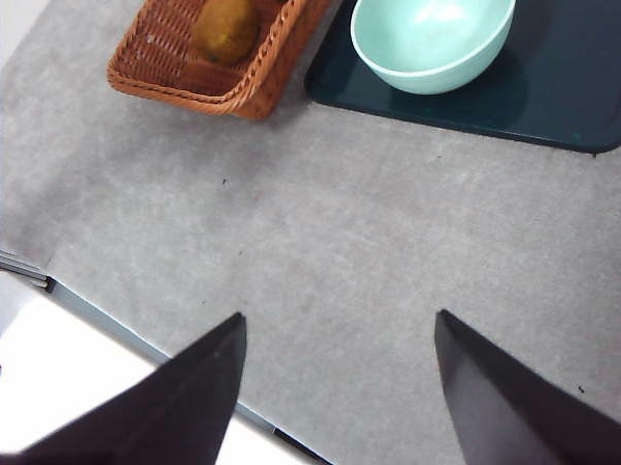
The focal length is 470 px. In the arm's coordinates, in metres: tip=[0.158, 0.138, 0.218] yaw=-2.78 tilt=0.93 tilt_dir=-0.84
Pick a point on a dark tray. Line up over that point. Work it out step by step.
Dark tray: pixel (578, 80)
Spot straight below the gripper: (480, 400)
Error right in the picture ≈ 0.096 m
Error up in the picture ≈ 0.208 m
Picture right, in the arm's axes = (cos(yaw), sin(yaw)) = (cos(-2.78), sin(-2.78)) = (-0.935, -0.354)
Picture up, in the arm's axes = (-sin(yaw), cos(yaw)) = (0.354, -0.935)
Move = error right × picture right + error up × picture up = 0.096 × (-0.935, -0.354) + 0.208 × (0.354, -0.935) = (-0.016, -0.228) m
New position = tip + move = (0.158, 0.138) + (-0.016, -0.228) = (0.142, -0.090) m
Length of the move = √((-0.016)² + (-0.228)²) = 0.229 m
Lined up before moving (within 0.02 m)? 0.229 ≥ 0.02, so no
